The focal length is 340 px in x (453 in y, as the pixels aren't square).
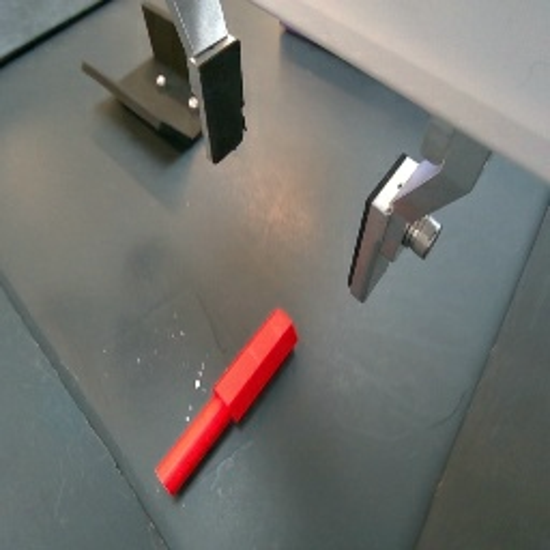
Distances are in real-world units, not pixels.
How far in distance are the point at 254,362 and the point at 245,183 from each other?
5.36 inches

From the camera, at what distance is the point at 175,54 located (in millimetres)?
349

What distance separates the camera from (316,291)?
0.242m

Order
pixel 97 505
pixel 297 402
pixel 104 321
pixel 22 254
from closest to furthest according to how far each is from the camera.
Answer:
pixel 97 505
pixel 297 402
pixel 104 321
pixel 22 254

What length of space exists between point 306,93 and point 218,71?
0.216 m

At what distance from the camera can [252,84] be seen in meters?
0.357

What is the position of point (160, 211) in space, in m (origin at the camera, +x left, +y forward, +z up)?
(0.092, 0.283, 0.040)

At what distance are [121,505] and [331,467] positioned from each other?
0.377 ft

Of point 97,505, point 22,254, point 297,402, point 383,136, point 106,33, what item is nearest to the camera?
point 97,505

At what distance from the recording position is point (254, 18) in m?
0.418

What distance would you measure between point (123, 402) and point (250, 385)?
85 mm

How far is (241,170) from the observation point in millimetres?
300

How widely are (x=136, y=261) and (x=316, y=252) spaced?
0.462 feet

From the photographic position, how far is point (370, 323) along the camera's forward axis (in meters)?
0.229

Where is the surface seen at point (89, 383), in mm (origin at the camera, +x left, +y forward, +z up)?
(119, 220, -54)

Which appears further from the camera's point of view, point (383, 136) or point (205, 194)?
point (383, 136)

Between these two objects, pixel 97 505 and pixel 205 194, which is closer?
pixel 97 505

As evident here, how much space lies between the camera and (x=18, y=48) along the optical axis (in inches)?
15.82

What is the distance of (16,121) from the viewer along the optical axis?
1.148ft

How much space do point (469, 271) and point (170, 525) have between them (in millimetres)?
234

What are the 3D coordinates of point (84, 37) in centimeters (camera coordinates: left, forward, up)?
(23.2, 41.7, 22.4)

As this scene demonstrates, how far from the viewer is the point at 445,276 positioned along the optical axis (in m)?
0.242
